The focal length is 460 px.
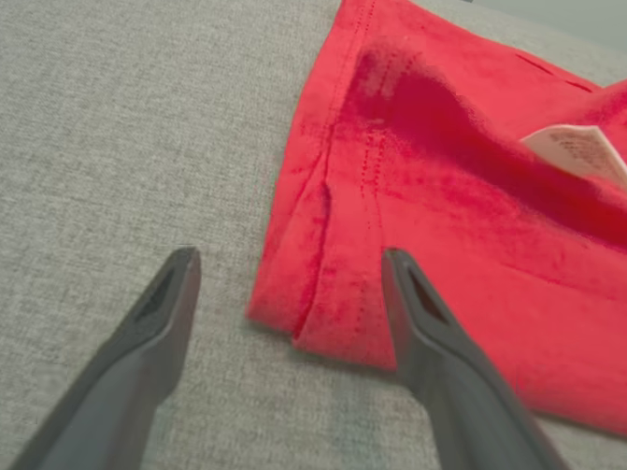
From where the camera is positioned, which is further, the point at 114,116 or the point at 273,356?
the point at 114,116

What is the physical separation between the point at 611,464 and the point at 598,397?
0.02 metres

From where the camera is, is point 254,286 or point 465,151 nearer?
point 254,286

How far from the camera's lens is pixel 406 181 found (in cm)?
15.1

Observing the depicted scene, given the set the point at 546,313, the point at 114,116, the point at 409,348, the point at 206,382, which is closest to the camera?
the point at 409,348

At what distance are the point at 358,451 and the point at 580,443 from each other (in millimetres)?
63

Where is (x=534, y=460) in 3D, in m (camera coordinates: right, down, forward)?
(0.029, 0.030, 0.062)

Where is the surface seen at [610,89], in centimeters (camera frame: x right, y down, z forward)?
(13.7, -6.8, 21.8)

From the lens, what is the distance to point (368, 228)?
0.13 metres

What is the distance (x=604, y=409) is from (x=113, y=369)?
0.12m

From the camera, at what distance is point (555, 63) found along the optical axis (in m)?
0.28

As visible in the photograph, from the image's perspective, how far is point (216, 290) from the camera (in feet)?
0.40

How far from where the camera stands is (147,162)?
14.3 centimetres

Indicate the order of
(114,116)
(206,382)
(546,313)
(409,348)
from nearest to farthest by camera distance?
(409,348) → (206,382) → (546,313) → (114,116)

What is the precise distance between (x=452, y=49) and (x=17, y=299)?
0.720ft

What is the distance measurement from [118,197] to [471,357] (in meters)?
0.11

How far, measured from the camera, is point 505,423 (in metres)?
0.07

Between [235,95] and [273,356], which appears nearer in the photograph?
[273,356]

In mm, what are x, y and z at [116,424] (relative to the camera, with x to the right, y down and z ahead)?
(-29, 28, 65)

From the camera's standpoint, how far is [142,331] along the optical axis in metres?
0.08

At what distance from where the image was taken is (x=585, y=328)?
0.13 m

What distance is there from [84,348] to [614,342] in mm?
142

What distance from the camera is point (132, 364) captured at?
0.07 metres
